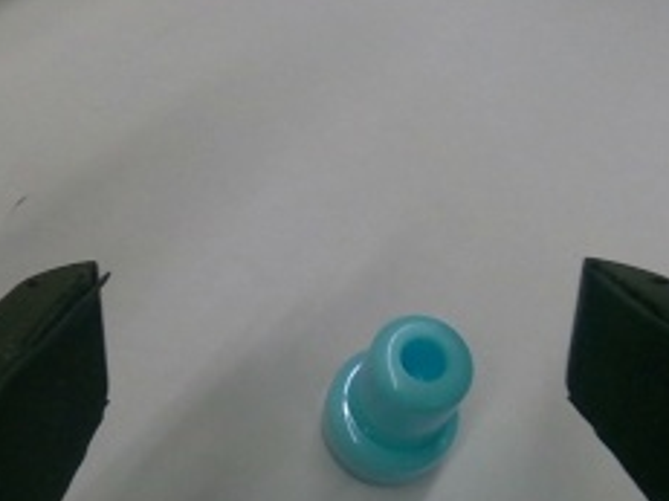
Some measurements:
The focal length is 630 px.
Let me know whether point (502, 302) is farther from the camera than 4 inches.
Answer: Yes.
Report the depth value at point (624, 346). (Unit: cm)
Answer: 8.8 centimetres, roughly.
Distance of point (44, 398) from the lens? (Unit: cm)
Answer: Somewhere near 7.1 centimetres.
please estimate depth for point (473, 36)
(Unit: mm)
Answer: 212 millimetres, roughly.
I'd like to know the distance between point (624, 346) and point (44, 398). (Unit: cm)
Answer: It comes to 7.5 centimetres.
